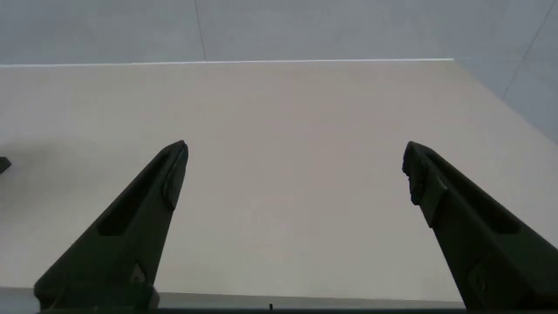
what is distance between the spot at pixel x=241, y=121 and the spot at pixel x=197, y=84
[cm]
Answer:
14.3 cm
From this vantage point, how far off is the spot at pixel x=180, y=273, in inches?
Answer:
10.8 in
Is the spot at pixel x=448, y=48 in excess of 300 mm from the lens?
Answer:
yep
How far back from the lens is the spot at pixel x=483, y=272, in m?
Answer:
0.073 m
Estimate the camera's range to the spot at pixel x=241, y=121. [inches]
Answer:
17.2 in
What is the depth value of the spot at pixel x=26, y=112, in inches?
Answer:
18.4 in
